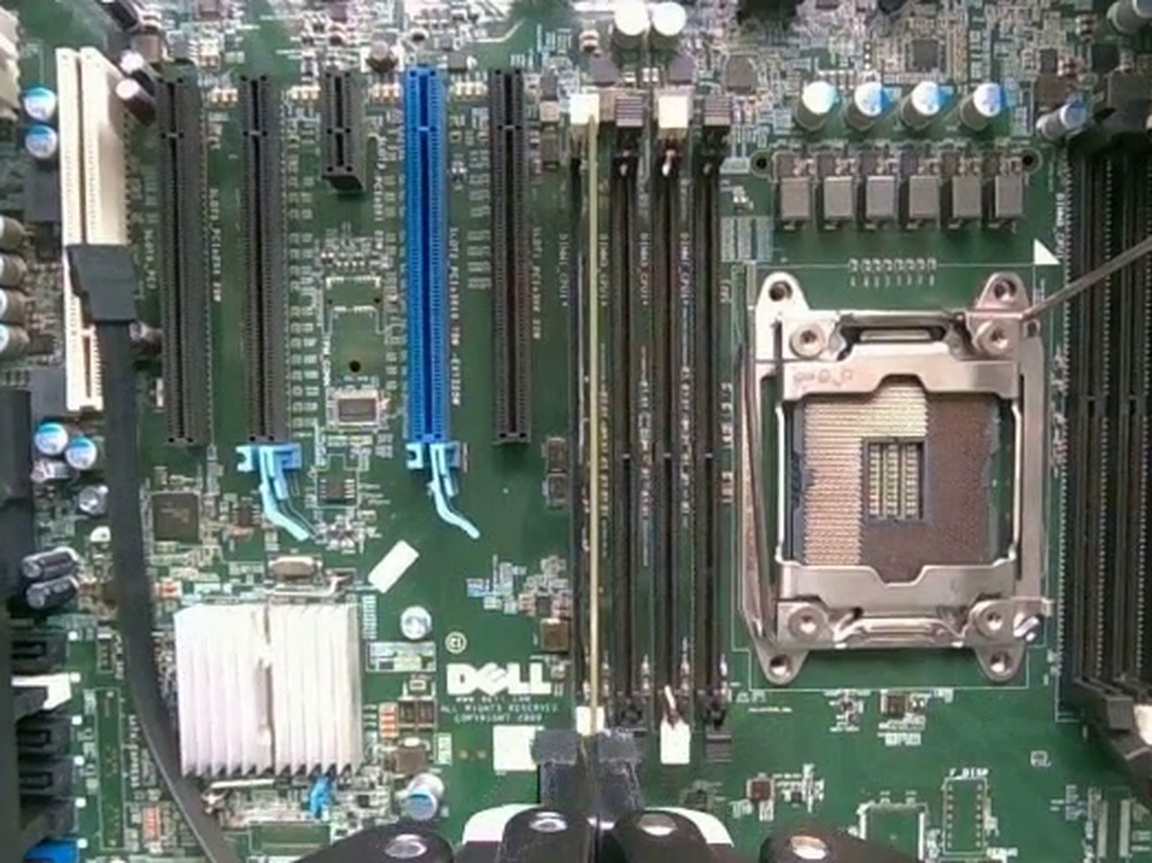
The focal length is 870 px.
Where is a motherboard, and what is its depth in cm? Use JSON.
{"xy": [609, 379], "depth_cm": 21.8}
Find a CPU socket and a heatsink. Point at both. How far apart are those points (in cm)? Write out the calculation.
CPU socket: at (893, 432), depth ≈ 21.6 cm
Heatsink: at (265, 670), depth ≈ 21.8 cm
Offset in the image plane ≈ 16.8 cm
Depth offset = 21.8 - 21.6 = 0.2 cm
Straight-line distance = √(offset in the image plane² + depth offset²) = √(16.8² + 0.2²) = 16.8 cm
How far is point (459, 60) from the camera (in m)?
0.216
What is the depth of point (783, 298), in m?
0.219
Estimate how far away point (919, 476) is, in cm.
21.8
